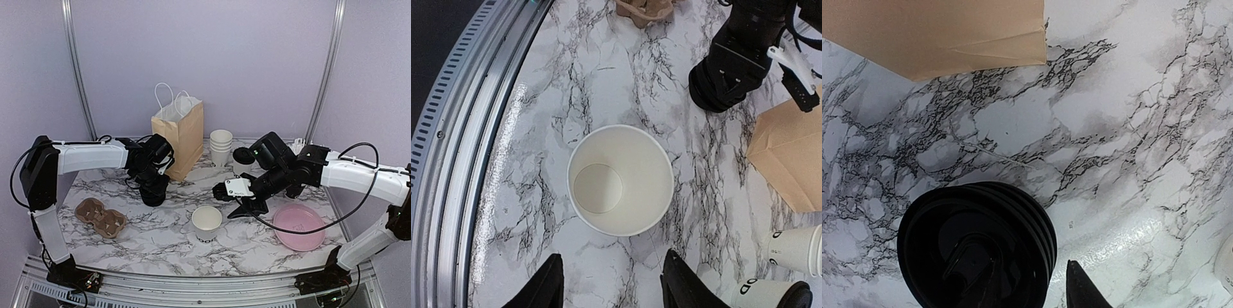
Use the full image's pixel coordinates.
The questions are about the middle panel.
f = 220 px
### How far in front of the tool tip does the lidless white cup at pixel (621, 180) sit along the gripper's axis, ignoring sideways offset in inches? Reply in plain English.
That'd be 6.8 in.

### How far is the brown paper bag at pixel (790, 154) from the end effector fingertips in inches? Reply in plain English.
Around 13.1 in to the brown paper bag at pixel (790, 154).

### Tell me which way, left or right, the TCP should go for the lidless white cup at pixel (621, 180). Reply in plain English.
Looks like right.

